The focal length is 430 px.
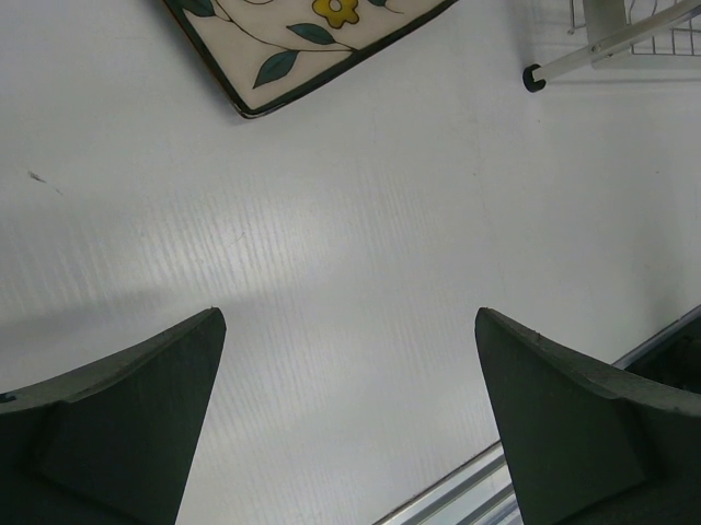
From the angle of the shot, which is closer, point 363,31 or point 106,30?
point 106,30

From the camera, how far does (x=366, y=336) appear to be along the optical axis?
0.301 metres

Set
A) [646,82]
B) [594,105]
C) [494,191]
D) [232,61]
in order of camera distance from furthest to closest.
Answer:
1. [646,82]
2. [594,105]
3. [494,191]
4. [232,61]

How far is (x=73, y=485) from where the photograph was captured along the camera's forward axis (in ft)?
0.232

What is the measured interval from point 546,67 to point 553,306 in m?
0.213

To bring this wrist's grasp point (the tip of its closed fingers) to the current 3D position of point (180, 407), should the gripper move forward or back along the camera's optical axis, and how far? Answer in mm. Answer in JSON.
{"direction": "back", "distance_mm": 36}

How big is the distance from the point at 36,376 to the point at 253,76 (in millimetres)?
194

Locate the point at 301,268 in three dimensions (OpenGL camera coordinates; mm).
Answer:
(-33, 0, -276)

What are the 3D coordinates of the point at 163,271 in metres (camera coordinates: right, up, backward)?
(-0.105, -0.002, -0.236)

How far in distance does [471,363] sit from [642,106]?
1.211 feet

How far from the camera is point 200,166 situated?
0.244 meters

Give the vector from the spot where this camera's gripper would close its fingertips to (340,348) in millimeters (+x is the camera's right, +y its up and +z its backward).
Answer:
(-8, -37, -142)

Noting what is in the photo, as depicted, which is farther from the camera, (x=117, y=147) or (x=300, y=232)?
(x=300, y=232)

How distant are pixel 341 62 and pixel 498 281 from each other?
0.216 metres

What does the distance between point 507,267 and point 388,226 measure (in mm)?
128

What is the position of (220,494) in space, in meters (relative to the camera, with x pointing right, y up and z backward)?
(-0.079, -0.134, -0.253)

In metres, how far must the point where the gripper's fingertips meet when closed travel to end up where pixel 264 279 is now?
0.127

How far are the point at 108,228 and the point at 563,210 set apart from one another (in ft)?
1.244

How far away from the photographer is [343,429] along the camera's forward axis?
0.293 metres

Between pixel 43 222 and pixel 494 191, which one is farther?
pixel 494 191

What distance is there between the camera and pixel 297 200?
273 mm

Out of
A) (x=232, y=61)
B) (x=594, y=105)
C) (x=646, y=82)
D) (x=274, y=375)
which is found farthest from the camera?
(x=646, y=82)

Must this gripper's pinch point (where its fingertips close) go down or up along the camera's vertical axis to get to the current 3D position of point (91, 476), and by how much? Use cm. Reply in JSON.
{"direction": "down", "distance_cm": 2.0}

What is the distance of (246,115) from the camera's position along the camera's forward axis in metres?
0.239

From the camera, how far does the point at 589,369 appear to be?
90 millimetres

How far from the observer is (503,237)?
0.368 metres

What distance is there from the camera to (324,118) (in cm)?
28.2
